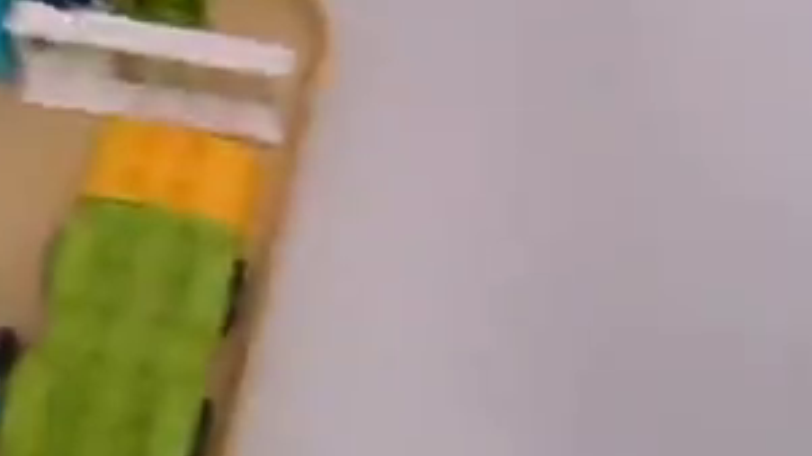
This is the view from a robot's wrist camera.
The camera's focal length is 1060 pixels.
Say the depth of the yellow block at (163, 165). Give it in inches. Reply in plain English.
Measured from the camera, the yellow block at (163, 165) is 14.4 inches away.
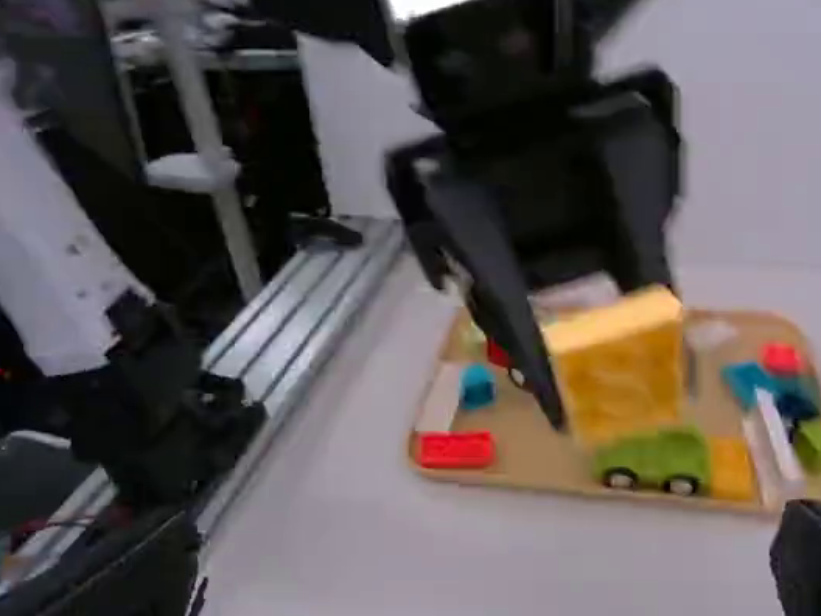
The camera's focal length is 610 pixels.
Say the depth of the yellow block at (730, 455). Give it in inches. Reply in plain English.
Measured from the camera, the yellow block at (730, 455) is 20.1 inches away.
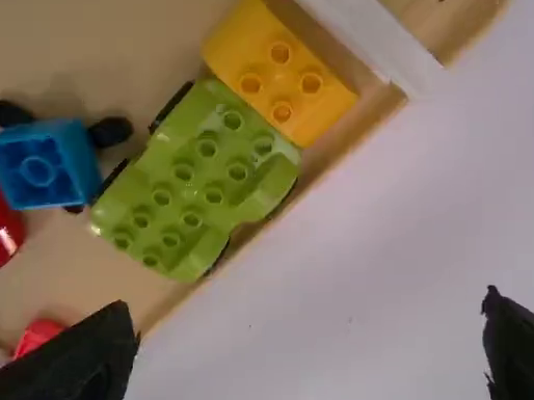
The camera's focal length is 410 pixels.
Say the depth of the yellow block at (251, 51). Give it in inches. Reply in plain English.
Measured from the camera, the yellow block at (251, 51) is 6.2 inches away.
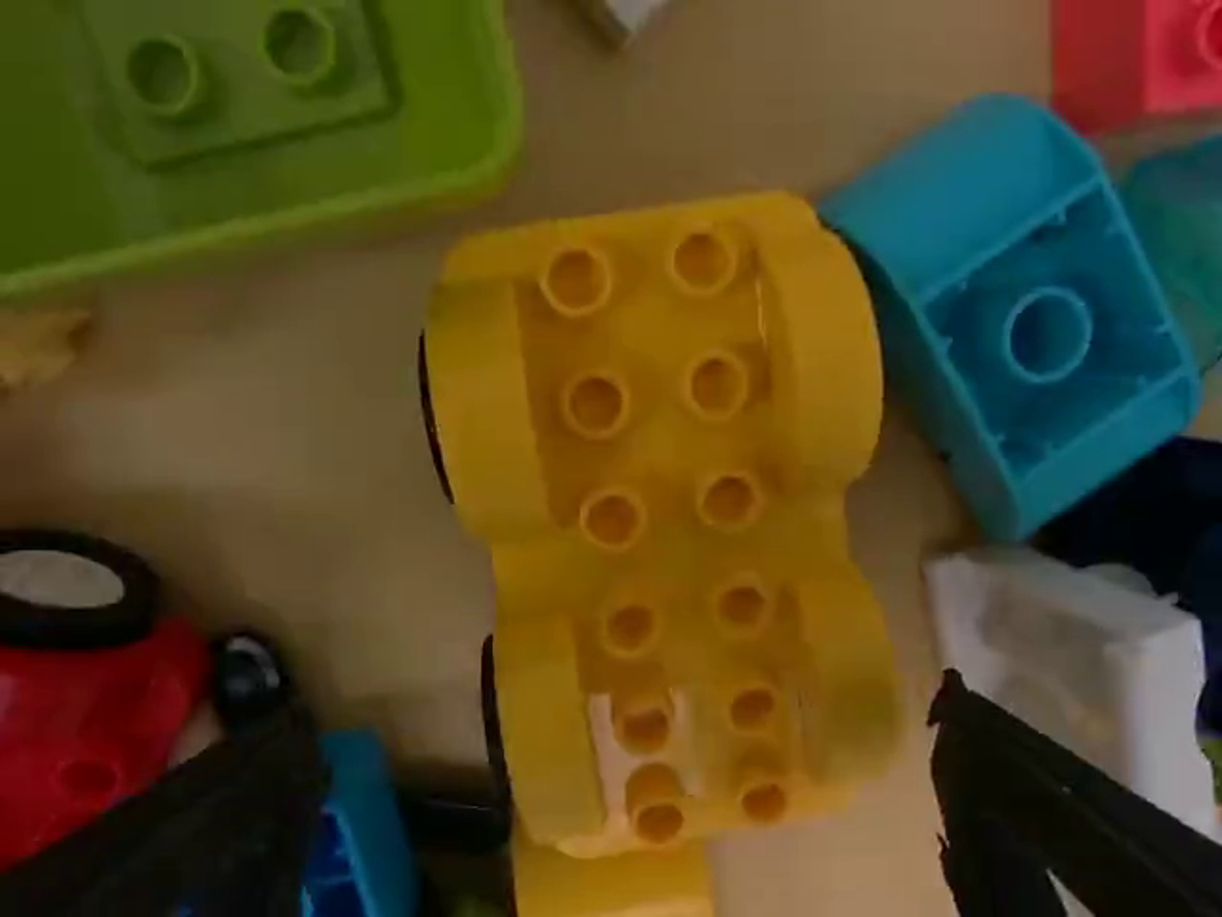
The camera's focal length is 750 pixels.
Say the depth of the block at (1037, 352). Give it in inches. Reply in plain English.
Measured from the camera, the block at (1037, 352) is 4.4 inches away.
